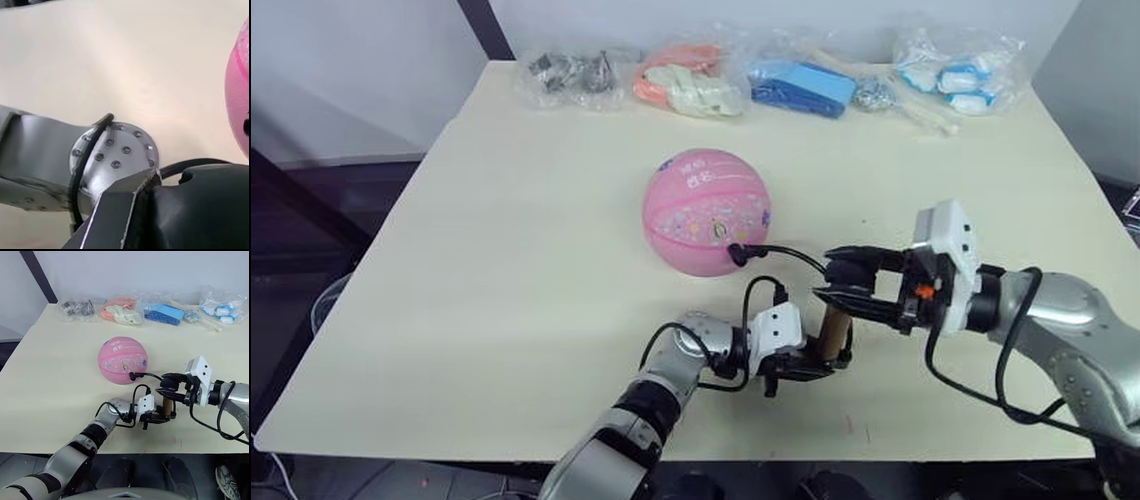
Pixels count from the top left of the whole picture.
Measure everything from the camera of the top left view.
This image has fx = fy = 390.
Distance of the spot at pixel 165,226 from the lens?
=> approximately 7.2 cm
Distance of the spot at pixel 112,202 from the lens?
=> approximately 7.6 cm
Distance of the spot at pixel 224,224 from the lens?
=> approximately 6.9 cm
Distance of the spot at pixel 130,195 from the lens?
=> approximately 7.7 cm
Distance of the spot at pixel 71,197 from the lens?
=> approximately 24.2 cm
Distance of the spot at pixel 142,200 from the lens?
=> approximately 8.0 cm
